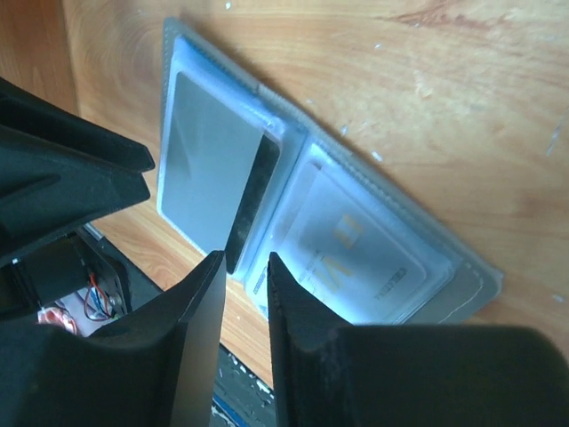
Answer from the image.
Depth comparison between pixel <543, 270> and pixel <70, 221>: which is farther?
pixel <70, 221>
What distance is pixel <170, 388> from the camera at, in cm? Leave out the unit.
6.1
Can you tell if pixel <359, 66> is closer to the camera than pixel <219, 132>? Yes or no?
Yes
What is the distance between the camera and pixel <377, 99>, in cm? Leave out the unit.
11.6
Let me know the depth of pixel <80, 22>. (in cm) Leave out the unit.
24.0
